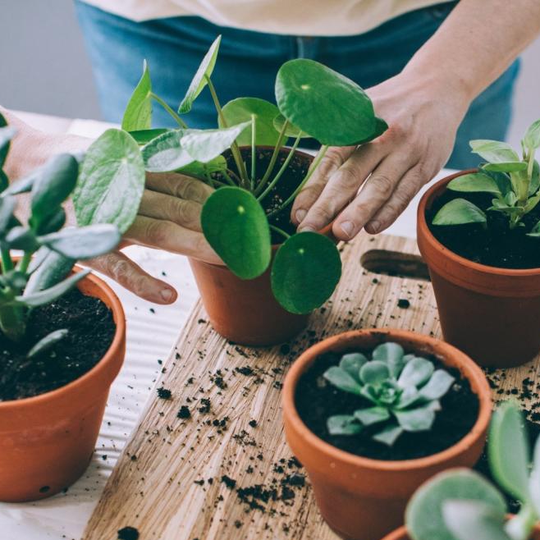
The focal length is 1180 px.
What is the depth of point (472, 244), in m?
0.809
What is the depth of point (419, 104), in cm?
85.6
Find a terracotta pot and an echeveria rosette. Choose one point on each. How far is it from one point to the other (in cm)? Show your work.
Terracotta pot: pixel (16, 426), depth ≈ 66.1 cm
Echeveria rosette: pixel (389, 392), depth ≈ 65.4 cm
Offset across the image ≈ 21.0 cm
Depth offset = 66.1 - 65.4 = 0.7 cm
Total distance = sqrt(offset across the image^2 + depth offset^2) = sqrt(21.0^2 + 0.7^2) = 21.0 cm
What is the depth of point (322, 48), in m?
0.989
